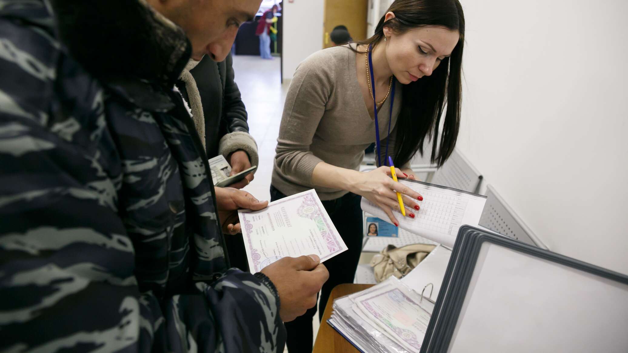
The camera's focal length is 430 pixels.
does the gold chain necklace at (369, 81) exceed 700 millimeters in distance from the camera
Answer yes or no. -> Yes
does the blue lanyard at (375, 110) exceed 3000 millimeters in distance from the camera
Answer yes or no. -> No
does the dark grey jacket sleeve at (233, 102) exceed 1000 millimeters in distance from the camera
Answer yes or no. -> Yes
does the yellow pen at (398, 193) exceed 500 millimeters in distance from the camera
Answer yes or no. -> Yes
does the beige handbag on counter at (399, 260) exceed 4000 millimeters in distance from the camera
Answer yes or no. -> No
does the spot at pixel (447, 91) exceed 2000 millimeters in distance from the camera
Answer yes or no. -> No
